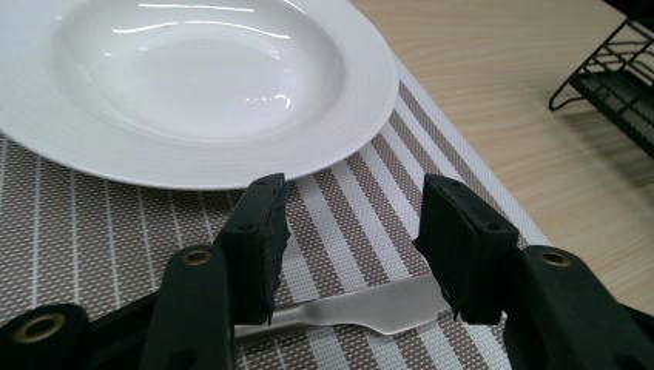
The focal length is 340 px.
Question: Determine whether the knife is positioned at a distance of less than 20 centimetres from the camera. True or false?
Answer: True

